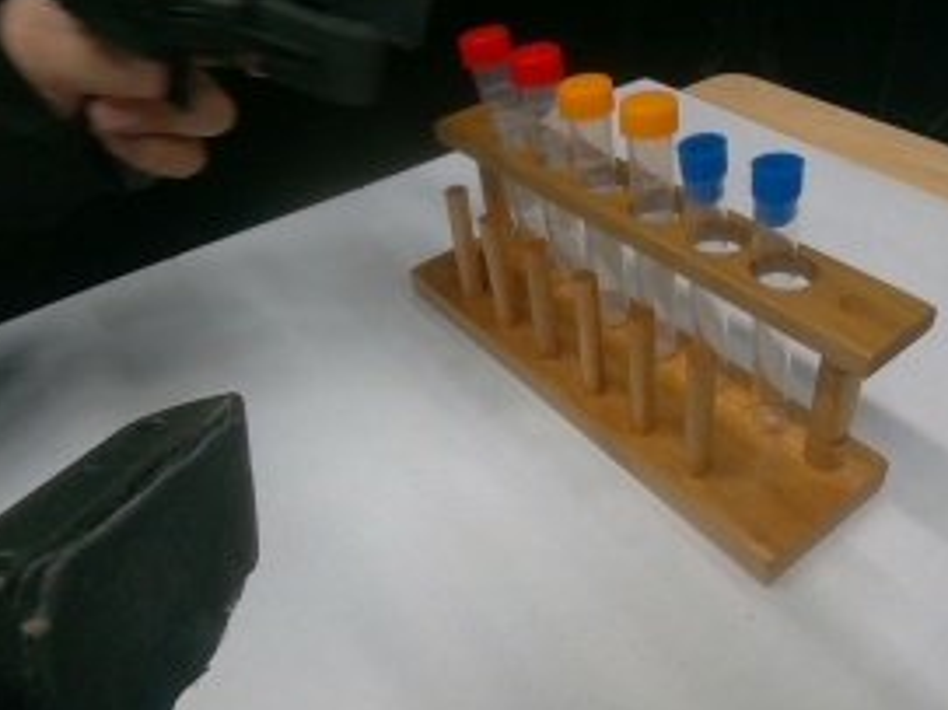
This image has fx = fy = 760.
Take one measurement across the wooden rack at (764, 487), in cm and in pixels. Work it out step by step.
True size: about 21.3 cm
Opposite edges: (449, 252), (887, 462)
Size in the image = sqrt((887 - 449)^2 + (462 - 252)^2) = 486 px
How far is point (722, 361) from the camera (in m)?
0.320
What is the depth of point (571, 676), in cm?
24.4
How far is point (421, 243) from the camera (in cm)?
44.9
